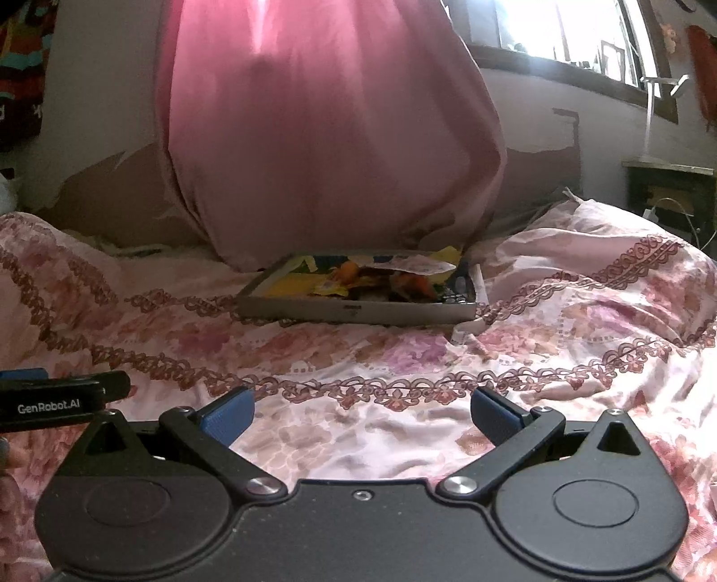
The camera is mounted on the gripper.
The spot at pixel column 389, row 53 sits 613 mm from the camera.
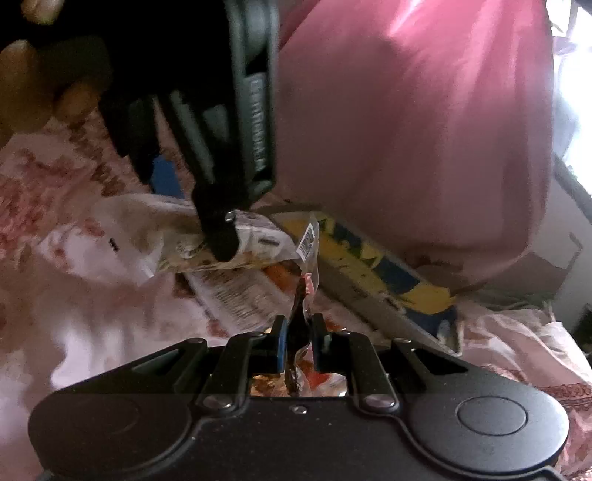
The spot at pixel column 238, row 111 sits 77 mm from the camera.
